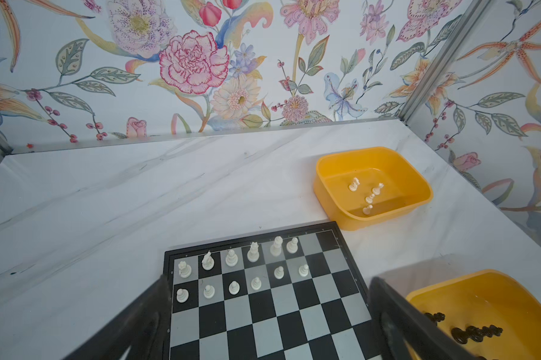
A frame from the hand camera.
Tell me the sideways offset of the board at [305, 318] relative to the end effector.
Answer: right: 5.5 cm
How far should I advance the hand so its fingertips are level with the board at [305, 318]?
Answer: approx. 11.5 cm
